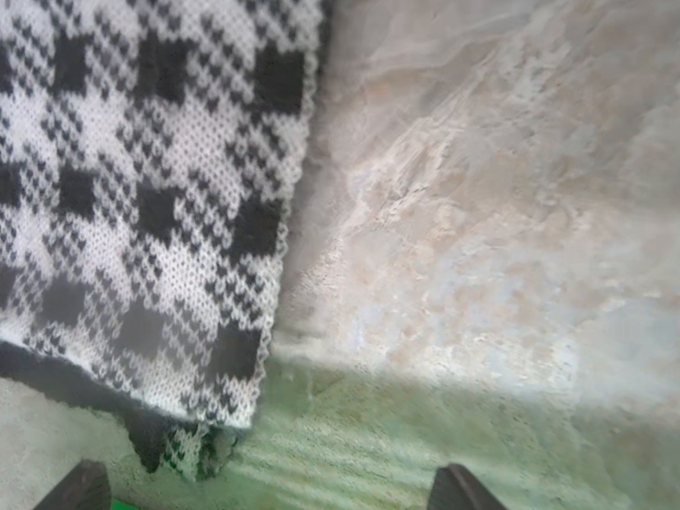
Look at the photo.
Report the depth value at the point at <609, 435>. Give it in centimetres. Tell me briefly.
In this image, the depth of the point at <609, 435> is roughly 16.7 centimetres.
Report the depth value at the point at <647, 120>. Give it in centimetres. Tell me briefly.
In this image, the depth of the point at <647, 120> is roughly 14.1 centimetres.
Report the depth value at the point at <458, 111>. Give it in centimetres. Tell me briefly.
In this image, the depth of the point at <458, 111> is roughly 15.5 centimetres.
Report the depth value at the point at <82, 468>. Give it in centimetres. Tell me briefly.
In this image, the depth of the point at <82, 468> is roughly 8.3 centimetres.
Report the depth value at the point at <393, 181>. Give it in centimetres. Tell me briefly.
In this image, the depth of the point at <393, 181> is roughly 16.7 centimetres.
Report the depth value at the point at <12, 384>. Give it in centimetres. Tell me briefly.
In this image, the depth of the point at <12, 384> is roughly 27.9 centimetres.
